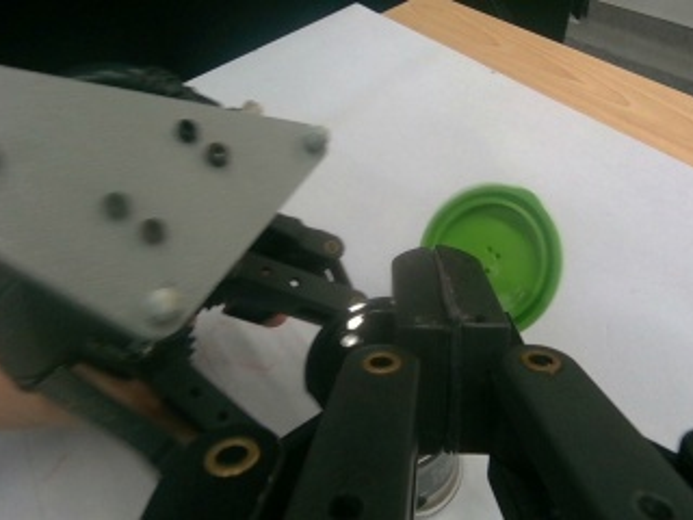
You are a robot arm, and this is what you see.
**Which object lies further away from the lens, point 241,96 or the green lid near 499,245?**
point 241,96

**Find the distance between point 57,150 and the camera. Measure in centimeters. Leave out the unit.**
6.6

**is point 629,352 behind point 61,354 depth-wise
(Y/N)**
Y

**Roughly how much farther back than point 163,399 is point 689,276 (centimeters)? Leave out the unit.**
11.8

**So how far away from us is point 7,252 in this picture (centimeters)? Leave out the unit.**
6.1

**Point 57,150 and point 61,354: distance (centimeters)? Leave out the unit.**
4.9

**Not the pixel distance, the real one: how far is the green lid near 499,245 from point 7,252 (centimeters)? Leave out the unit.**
10.3

